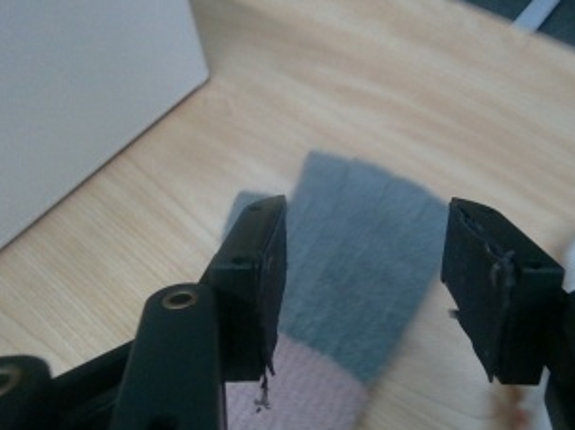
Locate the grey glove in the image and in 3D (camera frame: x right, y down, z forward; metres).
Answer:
[355, 241], at (0.034, 0.013, 0.201)

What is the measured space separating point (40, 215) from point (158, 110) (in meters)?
0.085

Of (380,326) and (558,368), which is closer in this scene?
(558,368)

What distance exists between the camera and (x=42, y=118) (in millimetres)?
198

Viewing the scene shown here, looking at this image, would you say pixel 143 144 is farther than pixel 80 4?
Yes

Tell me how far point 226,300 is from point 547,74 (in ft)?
0.953

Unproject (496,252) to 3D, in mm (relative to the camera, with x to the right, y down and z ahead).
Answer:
(39, 7, 74)

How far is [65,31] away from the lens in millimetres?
184

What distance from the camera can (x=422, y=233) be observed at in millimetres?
200

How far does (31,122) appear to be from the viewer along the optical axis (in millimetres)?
195

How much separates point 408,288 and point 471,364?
43 millimetres

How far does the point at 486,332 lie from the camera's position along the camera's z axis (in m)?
0.077

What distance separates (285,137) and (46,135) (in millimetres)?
121

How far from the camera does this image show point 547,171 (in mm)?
227

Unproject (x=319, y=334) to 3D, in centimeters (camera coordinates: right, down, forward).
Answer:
(1.4, 5.1, 17.7)

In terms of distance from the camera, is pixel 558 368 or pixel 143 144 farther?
pixel 143 144

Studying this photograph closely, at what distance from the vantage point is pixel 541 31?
1.148m

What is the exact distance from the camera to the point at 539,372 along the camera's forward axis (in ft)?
0.237
